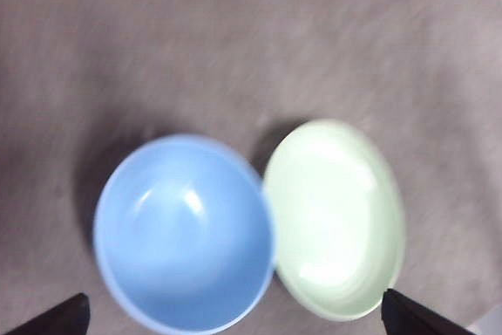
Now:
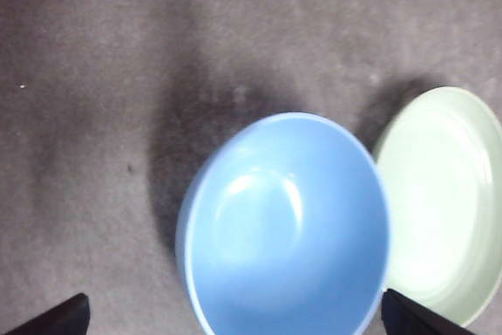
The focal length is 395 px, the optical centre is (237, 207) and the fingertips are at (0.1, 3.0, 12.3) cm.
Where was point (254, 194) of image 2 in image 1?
[161, 206]
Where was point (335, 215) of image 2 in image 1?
[230, 221]
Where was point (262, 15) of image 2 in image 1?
[163, 75]
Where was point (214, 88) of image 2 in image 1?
[127, 128]
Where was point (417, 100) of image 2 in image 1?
[294, 132]
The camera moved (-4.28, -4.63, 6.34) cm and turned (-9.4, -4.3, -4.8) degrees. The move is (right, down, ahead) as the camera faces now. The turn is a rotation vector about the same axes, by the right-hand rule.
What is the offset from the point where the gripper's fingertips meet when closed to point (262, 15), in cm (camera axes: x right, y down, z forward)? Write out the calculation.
In image 1: (163, 75)
Lens distortion: small
Corrected for the turn = (163, 75) rotated by (9.4, 4.3, 4.8) degrees = (204, -5)
Shift in x = 204 - 262 = -58 px
Pixels from centre = 204 - 237 = -33 px
Depth = (focal length * move right - pixels from centre * move ahead) / shift = (395 * (-4.28) - (-33) * 6.34) / (-58) = (-1690.6 - (-209.22)) / (-58) = -1481.38 / (-58) = 25.5 cm
Right of the camera = (x - centre x) * depth / focal length = (262 - 237) * 25.5 / 395 = 1.6 cm
Down from the camera = (y - centre y) * depth / focal length = (15 - 207) * 25.5 / 395 = -12.4 cm
Offset = (right, down, depth) - fingertips = (1.6, -12.4, 25.5) - (0.1, 3.0, 12.3) = (1.5, -15.4, 13.2) cm
Between the fingers? no
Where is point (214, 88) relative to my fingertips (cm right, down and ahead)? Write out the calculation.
In image 1: (127, 128)
Lens distortion: small
Corrected for the turn = (127, 128) rotated by (9.4, 4.3, 4.8) degrees = (164, 52)
Shift in x = 164 - 214 = -50 px
Pixels from centre = 164 - 237 = -73 px
Depth = (focal length * move right - pixels from centre * move ahead) / shift = (395 * (-4.28) - (-73) * 6.34) / (-50) = (-1690.6 - (-462.82)) / (-50) = -1227.78 / (-50) = 24.6 cm
Right of the camera = (x - centre x) * depth / focal length = (214 - 237) * 24.6 / 395 = -1.4 cm
Down from the camera = (y - centre y) * depth / focal length = (88 - 207) * 24.6 / 395 = -7.4 cm
Offset = (right, down, depth) - fingertips = (-1.4, -7.4, 24.6) - (0.1, 3.0, 12.3) = (-1.5, -10.4, 12.3) cm
Between the fingers? no
